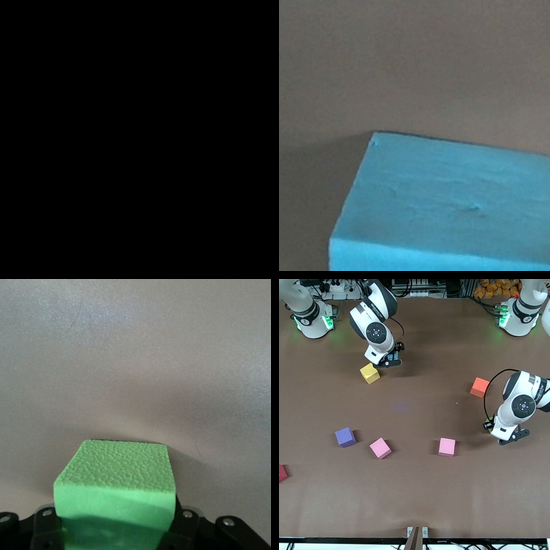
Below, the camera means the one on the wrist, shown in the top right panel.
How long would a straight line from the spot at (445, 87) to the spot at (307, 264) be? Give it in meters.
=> 0.100 meters
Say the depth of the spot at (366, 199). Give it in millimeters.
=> 145 millimeters
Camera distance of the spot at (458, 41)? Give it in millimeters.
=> 163 millimeters
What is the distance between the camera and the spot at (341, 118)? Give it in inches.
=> 7.3 inches
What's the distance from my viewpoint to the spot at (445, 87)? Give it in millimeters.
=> 172 millimeters
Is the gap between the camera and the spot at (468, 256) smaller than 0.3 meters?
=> yes
